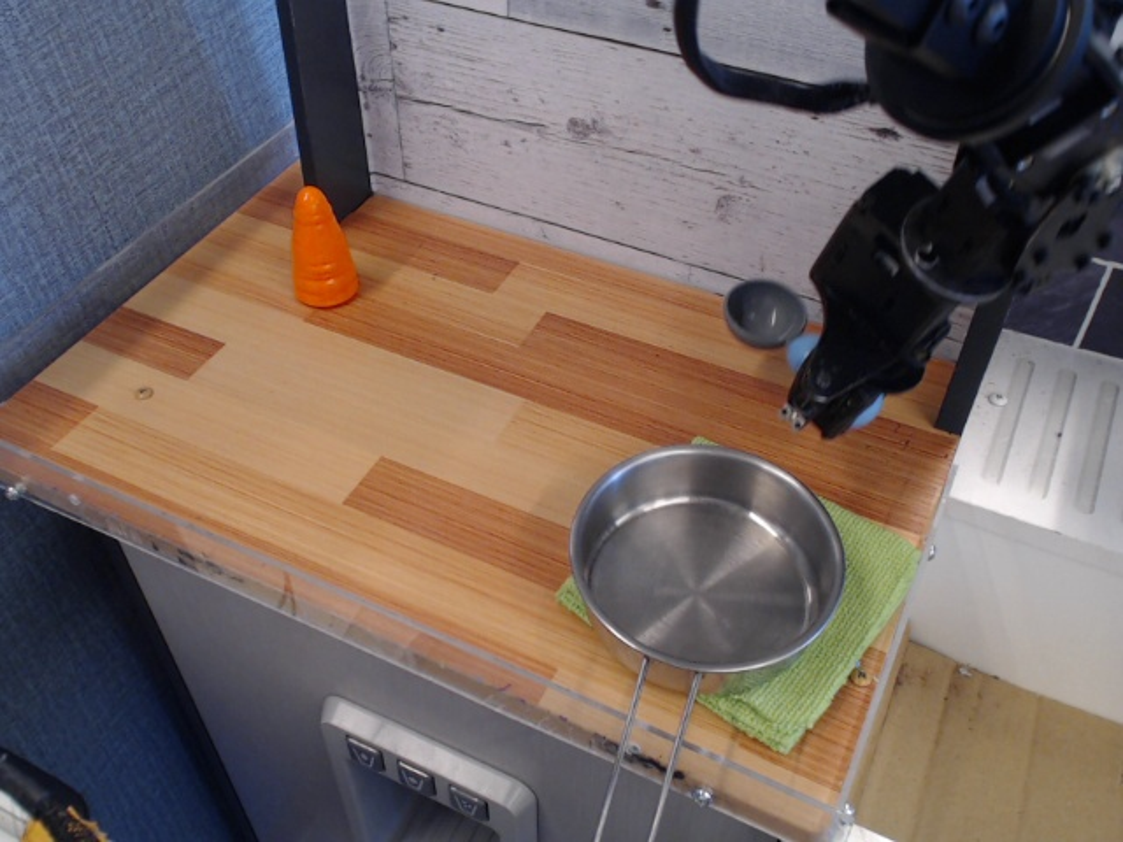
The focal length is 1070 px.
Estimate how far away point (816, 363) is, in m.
0.378
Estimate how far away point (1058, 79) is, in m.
0.228
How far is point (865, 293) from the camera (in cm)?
37.9
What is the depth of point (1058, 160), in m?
0.279
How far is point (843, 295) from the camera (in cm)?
38.9
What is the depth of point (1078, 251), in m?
0.331
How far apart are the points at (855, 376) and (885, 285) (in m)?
0.033
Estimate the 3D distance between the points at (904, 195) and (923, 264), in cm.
2.9
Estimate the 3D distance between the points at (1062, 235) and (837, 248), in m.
0.078
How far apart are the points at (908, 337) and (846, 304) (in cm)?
2.6
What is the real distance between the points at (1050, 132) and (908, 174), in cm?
10.1
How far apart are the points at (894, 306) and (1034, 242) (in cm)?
6.6
